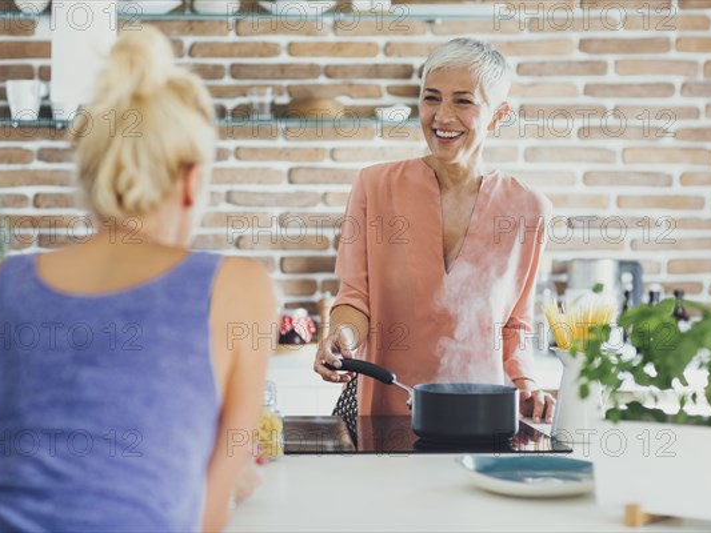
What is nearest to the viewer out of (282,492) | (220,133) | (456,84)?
(282,492)

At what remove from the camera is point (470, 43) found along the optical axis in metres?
2.43

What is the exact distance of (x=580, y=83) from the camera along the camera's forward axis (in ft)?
12.6

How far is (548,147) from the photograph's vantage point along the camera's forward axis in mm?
3852

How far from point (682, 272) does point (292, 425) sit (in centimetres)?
229

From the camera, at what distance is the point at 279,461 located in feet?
5.62

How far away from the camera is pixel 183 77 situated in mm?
1136

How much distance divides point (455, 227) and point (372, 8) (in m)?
1.48

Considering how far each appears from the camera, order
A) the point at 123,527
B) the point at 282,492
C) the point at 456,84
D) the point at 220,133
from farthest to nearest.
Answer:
the point at 220,133, the point at 456,84, the point at 282,492, the point at 123,527

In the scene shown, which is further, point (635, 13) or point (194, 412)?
point (635, 13)

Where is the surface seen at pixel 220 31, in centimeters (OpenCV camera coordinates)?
(-48, -83, 379)

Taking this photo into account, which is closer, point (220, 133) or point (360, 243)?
point (360, 243)

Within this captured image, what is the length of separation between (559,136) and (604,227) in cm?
37

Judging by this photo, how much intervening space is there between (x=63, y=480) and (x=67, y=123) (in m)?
2.80

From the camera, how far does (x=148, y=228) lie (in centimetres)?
115

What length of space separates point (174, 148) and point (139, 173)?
0.04m

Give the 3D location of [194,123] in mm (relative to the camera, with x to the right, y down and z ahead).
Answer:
(-168, -149, 1116)

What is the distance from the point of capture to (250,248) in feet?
12.6

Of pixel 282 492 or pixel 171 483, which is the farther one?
pixel 282 492

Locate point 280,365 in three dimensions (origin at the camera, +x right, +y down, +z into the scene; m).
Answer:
(-0.24, 0.32, 3.39)

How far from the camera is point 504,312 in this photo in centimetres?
251

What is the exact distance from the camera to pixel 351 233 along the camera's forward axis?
2.50 meters

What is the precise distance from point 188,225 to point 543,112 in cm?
283
